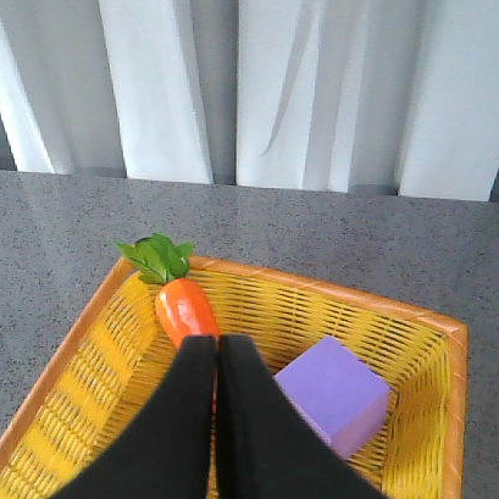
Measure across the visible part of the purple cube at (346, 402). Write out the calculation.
Real span ≈ 8.0 cm
Edges: (303, 352), (374, 435)
Span in pixels = √((374 - 303)² + (435 - 352)²) = 109 px
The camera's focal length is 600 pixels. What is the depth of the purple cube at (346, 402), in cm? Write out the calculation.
Distance from the camera = focal length × real span / span in pixels = 600 × 8.0 / 109 = 44.0 cm
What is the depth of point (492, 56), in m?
0.54
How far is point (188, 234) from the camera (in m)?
0.65
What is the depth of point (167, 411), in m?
0.08
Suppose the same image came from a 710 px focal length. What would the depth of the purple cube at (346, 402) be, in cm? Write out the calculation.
Distance from the camera = focal length × real span / span in pixels = 710 × 8.0 / 109 = 52.1 cm
